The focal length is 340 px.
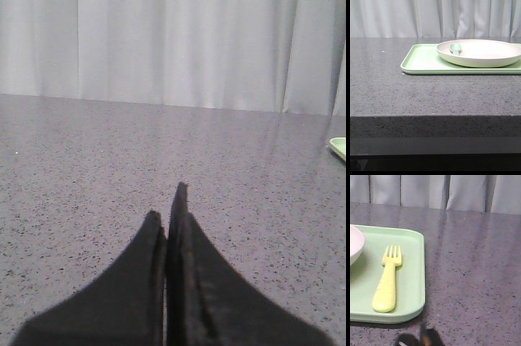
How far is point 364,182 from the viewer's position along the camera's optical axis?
72.3 cm

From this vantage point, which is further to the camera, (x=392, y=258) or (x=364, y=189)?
(x=364, y=189)

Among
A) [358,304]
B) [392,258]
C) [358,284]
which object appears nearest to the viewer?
[358,304]

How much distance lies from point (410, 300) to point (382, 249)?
0.15m

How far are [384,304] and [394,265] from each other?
100 mm

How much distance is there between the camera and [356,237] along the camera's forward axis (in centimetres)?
43.9

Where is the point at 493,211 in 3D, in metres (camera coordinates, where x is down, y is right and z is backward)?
(-0.107, 0.125, -0.755)

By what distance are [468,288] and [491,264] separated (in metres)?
0.09

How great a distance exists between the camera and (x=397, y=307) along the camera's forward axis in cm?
32.5

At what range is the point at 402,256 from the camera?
1.504 feet

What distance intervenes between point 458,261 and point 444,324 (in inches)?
6.54

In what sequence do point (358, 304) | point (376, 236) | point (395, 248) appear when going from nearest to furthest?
point (358, 304) → point (395, 248) → point (376, 236)

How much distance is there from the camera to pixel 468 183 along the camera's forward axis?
0.72 metres

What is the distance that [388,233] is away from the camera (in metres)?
0.53

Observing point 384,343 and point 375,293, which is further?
point 375,293

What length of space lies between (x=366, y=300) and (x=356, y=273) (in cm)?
6.6

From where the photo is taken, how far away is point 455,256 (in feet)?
1.57

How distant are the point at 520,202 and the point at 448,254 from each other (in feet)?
1.09

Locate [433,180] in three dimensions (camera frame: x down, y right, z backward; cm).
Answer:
(-16.9, -0.5, -72.7)

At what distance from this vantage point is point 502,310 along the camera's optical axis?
0.35 meters

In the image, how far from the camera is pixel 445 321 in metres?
0.32

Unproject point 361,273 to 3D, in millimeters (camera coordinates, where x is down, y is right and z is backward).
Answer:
(16, -86, -390)
